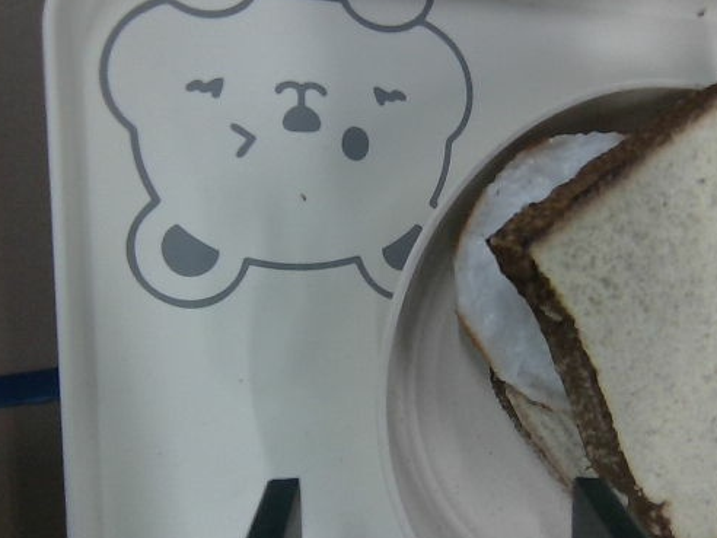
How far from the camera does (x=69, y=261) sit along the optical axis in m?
0.196

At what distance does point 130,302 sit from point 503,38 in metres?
0.150

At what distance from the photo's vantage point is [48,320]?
202 mm

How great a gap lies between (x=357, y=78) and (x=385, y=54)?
0.040 feet

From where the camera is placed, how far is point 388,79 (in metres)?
0.221

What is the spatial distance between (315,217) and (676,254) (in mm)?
109

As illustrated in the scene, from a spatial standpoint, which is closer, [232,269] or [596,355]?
[596,355]

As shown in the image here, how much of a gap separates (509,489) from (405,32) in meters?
0.162

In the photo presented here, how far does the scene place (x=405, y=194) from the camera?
0.738 ft

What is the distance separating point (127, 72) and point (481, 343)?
0.134 meters

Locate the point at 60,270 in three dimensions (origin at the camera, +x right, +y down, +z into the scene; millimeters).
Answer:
(-84, 0, 193)

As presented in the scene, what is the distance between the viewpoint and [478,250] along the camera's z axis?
204 mm

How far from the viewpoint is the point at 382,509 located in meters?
0.229

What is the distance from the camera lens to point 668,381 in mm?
198

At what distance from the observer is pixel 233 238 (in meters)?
0.212

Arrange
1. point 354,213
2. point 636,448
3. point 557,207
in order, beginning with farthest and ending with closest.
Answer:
1. point 354,213
2. point 636,448
3. point 557,207

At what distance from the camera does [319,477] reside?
0.224 meters

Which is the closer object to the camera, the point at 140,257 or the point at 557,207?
the point at 557,207

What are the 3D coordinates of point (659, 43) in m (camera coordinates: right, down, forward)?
(0.110, -0.083, 0.244)

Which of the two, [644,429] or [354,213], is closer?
[644,429]

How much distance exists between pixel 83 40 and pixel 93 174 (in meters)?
0.038

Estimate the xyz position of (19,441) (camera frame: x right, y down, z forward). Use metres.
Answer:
(-0.100, 0.051, 0.203)

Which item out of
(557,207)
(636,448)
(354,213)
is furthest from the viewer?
(354,213)
